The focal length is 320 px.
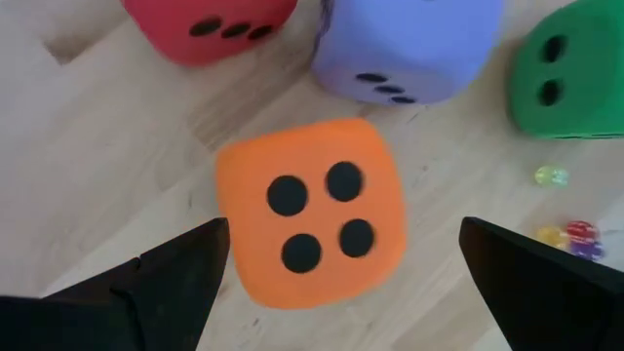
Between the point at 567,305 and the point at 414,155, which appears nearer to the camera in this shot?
the point at 567,305

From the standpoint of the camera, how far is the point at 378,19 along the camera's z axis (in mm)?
135

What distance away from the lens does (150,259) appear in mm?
73

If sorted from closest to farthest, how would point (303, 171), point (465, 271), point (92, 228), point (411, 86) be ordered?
point (303, 171) < point (411, 86) < point (92, 228) < point (465, 271)

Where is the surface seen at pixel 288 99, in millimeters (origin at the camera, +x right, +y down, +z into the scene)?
(-17, -51, 211)

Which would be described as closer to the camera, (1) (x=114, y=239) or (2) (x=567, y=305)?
(2) (x=567, y=305)

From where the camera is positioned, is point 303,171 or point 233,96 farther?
point 233,96

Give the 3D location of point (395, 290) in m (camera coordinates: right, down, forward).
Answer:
(0.060, 0.083, 0.230)

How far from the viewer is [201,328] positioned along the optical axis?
88 mm

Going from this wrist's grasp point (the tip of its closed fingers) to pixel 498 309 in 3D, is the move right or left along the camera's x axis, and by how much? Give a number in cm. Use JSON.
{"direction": "right", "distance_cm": 4.1}

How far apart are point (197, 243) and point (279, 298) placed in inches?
2.47

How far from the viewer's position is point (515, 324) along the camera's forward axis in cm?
8.1

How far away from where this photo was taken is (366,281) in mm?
139

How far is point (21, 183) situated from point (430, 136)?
0.868ft

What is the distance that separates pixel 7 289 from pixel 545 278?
0.876 ft

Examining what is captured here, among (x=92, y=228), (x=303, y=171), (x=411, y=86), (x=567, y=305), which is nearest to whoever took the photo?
(x=567, y=305)

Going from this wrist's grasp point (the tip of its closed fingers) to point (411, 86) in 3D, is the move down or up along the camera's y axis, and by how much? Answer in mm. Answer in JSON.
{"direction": "up", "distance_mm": 68}

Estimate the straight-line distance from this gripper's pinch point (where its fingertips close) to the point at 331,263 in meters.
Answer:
0.033

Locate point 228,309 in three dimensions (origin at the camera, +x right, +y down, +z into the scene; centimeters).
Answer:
(-5.7, 8.9, 21.1)

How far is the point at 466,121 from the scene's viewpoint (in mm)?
232

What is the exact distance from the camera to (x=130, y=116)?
0.196m

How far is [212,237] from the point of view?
9.2 centimetres

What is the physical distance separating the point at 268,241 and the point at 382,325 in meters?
0.145

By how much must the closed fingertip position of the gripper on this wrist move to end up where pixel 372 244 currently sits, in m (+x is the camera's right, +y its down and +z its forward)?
(0.016, 0.011, 0.030)

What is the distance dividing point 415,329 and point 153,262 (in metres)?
0.219

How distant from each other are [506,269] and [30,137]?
24.8cm

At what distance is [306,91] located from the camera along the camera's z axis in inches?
8.35
